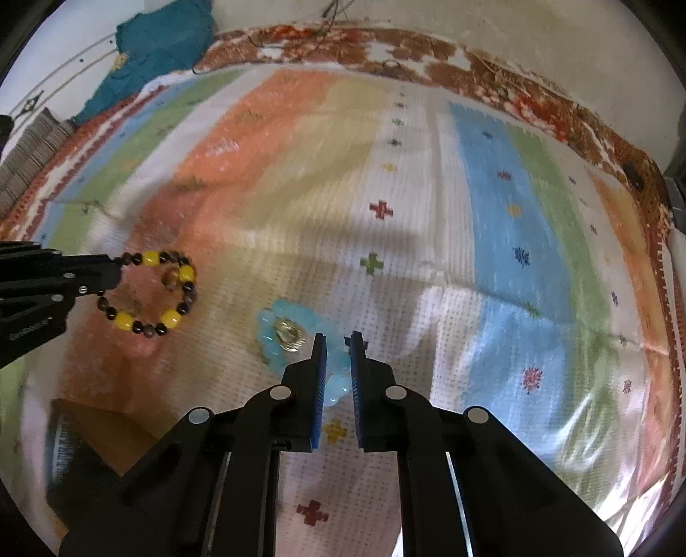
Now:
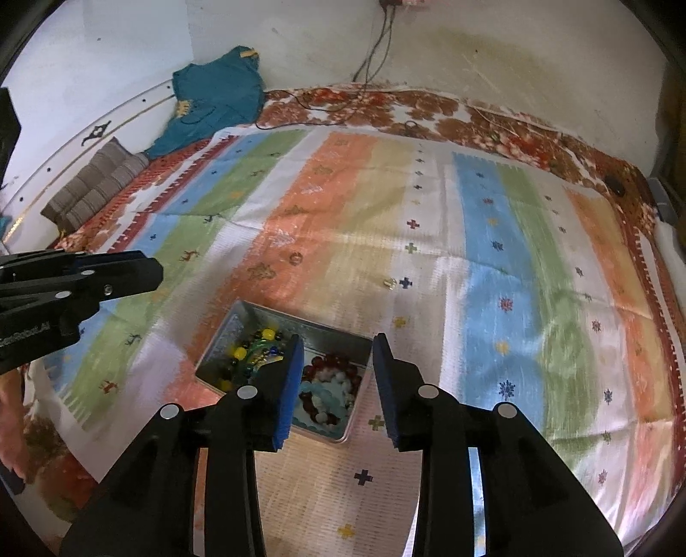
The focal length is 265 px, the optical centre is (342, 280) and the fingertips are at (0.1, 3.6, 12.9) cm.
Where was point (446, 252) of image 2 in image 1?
[441, 274]
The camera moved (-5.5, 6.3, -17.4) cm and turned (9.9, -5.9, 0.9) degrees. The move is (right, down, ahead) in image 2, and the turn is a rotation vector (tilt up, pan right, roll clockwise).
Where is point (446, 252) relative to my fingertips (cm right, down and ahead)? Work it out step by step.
In image 1: (441, 274)
Lens distortion: small
Without the rotation = (441, 274) rotated by (-9.9, 5.9, -0.9) degrees = (475, 319)
Shift in y = 319 - 252 = 67 px
Pixels from centre = 319 - 280 = 39 px
Depth = (focal length · move down - pixels from centre · move ahead) / shift = (265 · 6.3 - 39 · (-17.4)) / 67 = (1669.5 - (-678.6)) / 67 = 2348.1 / 67 = 35.0 cm
Right of the camera ≈ 14.6 cm
Down from the camera ≈ -4.0 cm
Offset = (right, down, depth) - fingertips = (14.6, -4.0, 35.0) - (0.1, 3.6, 12.9) = (14.5, -7.6, 22.1) cm
Between the fingers? no
